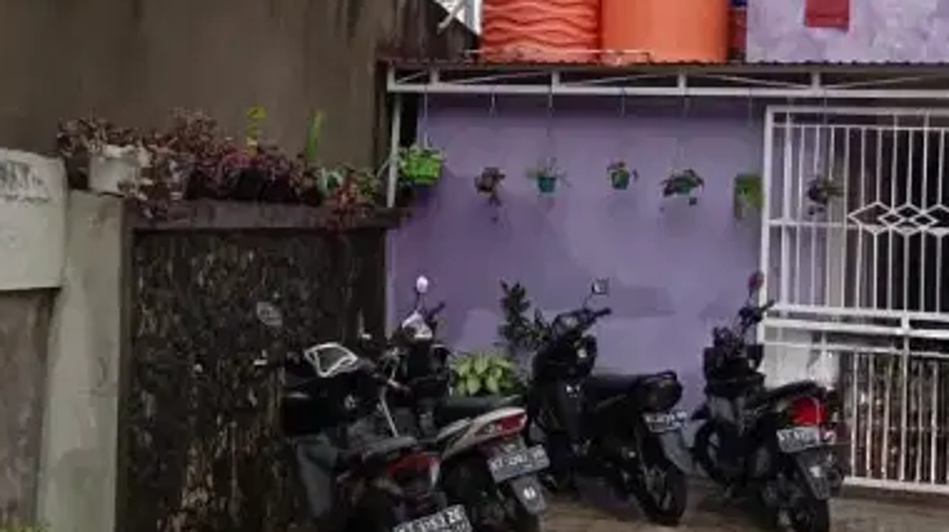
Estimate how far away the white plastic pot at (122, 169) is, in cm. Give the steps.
Edge pixels: (88, 165), (150, 165)
Actual size ~ 21.9 cm
Apparent size = 150 - 88 = 62 px
Focal length ~ 1450 px
Distance from the camera = focal length * actual size / apparent size = 1450 * 21.9 / 62 = 512.2 cm
